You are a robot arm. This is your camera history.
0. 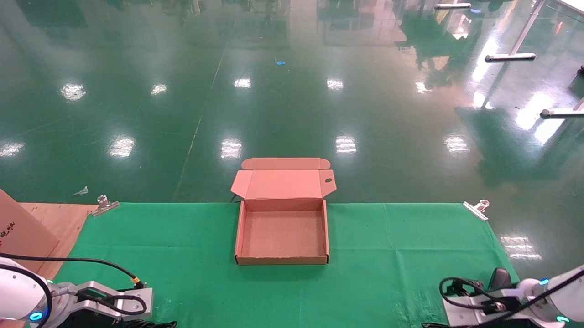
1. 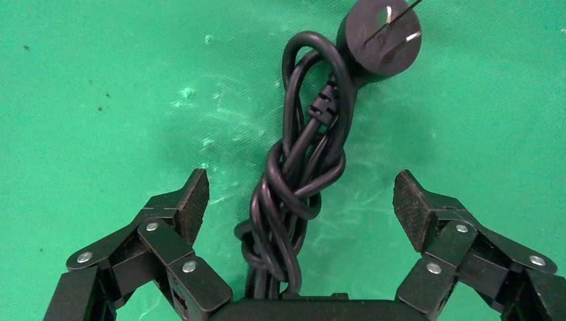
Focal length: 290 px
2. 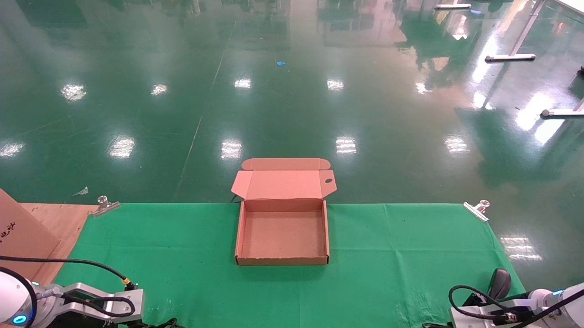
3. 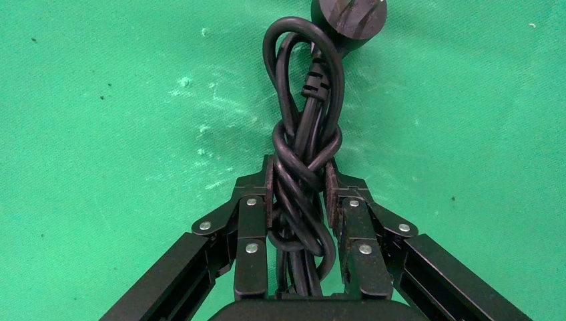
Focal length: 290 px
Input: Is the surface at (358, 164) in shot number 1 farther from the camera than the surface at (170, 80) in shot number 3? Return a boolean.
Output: true
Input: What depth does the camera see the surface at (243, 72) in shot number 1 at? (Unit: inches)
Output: 6.7
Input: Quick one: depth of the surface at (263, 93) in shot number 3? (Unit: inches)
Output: 6.4
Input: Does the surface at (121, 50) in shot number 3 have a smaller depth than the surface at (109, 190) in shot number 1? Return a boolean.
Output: true
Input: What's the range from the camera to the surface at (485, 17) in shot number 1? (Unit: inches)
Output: 6.6
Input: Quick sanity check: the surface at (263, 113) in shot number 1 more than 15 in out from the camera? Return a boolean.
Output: false
